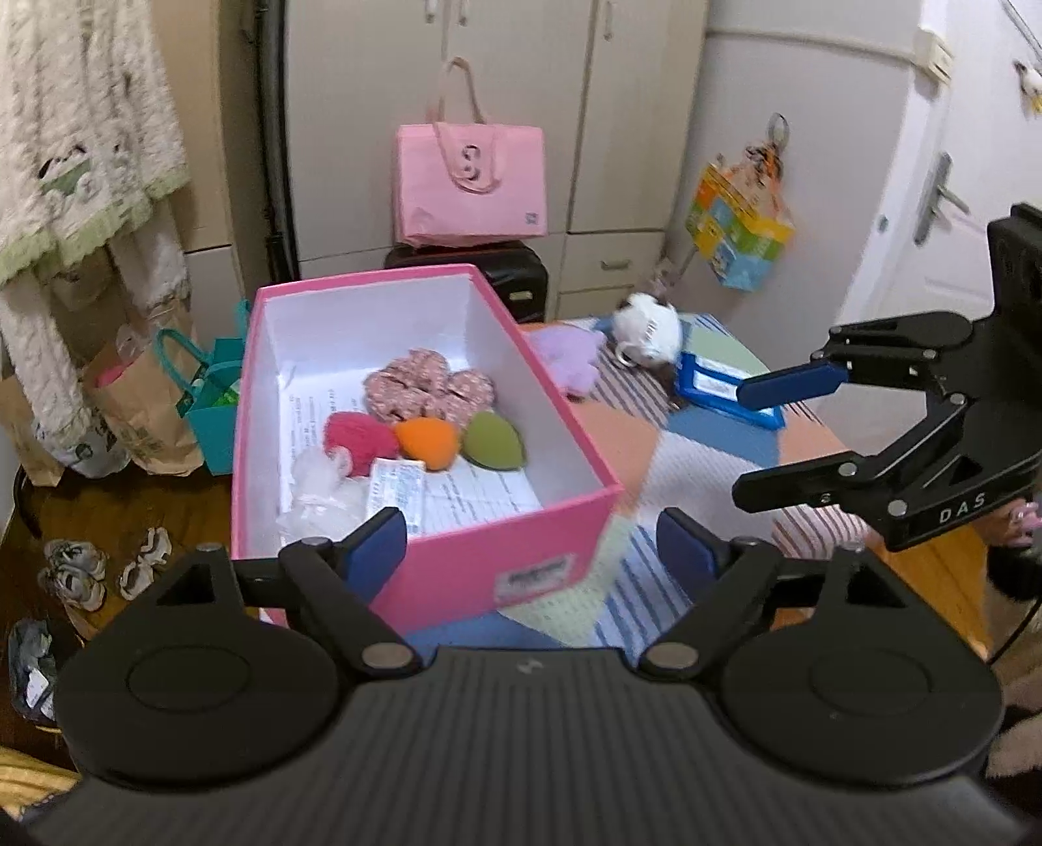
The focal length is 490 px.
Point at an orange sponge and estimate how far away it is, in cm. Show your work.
Position in the image: (427, 443)
Edges: (398, 444), (458, 444)
Apparent size = 458 - 398 = 60 px
Real size: about 4.8 cm
Distance = focal length * real size / apparent size = 490 * 4.8 / 60 = 39.2 cm
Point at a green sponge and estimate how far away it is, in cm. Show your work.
Position in the image: (495, 441)
Edges: (493, 410), (493, 470)
Apparent size = 470 - 410 = 60 px
Real size: about 4.8 cm
Distance = focal length * real size / apparent size = 490 * 4.8 / 60 = 39.2 cm
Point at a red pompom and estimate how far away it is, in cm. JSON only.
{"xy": [359, 440], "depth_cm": 35.8}
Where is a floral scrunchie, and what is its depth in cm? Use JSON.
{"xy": [427, 391], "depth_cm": 42.7}
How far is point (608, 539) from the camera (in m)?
0.359
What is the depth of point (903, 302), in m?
0.859
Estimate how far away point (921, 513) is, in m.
0.110
